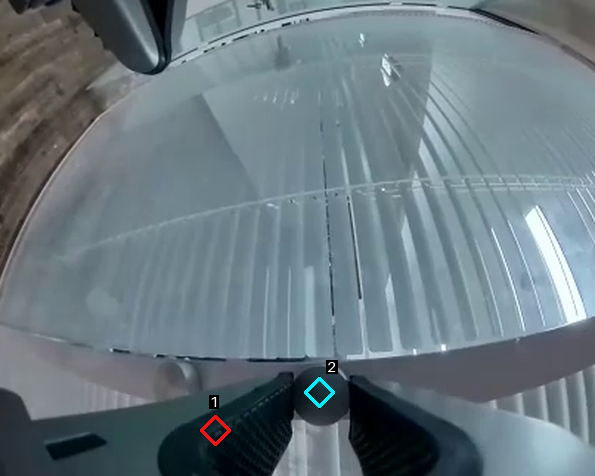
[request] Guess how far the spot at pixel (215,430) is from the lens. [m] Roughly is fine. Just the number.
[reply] 0.05
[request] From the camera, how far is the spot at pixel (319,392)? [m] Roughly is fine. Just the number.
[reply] 0.10
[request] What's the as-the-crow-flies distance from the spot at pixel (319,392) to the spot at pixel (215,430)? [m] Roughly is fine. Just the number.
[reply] 0.06
